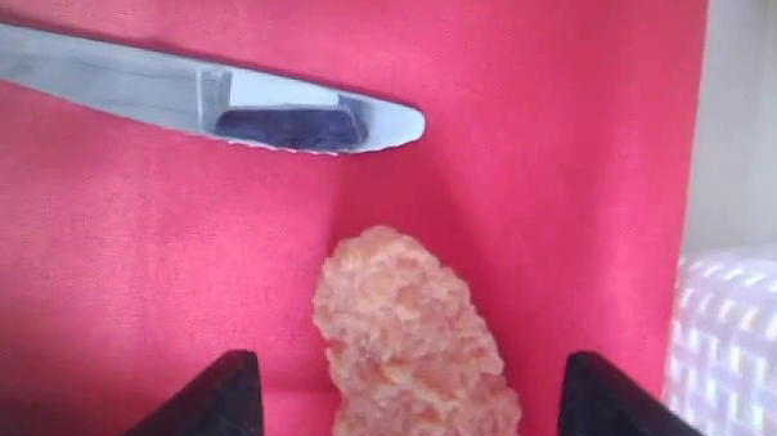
The crumbly breaded morsel: still ahead of the fingertips after they advance 3.2 centimetres in the direction they face? Reply YES or NO.
NO.
